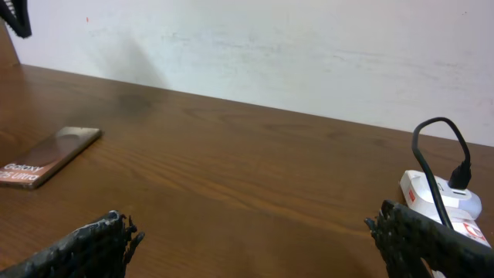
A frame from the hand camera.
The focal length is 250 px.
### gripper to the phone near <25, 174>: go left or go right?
Left.

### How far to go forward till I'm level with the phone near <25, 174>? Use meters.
Approx. 0.223 meters.

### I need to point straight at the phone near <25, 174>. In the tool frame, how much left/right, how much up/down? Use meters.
Left by 0.311 meters, down by 0.121 meters.

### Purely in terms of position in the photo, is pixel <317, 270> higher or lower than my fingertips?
Lower.

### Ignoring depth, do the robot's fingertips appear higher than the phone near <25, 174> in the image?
No.

